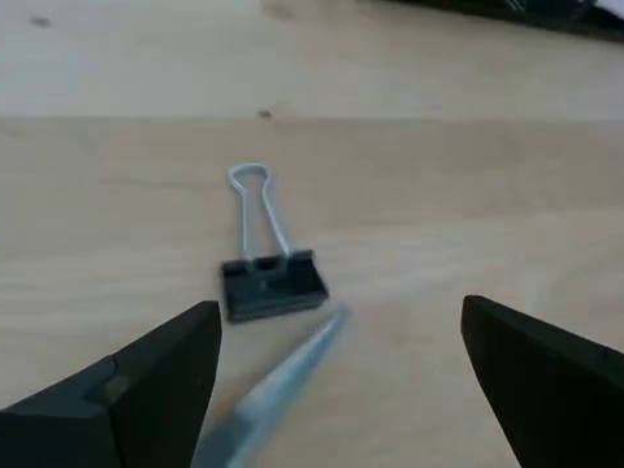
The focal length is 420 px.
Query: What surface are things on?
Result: They are on a light wooden surface.
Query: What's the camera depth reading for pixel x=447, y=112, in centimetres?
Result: 20
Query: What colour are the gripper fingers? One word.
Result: Black
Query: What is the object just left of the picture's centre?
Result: A binder clip
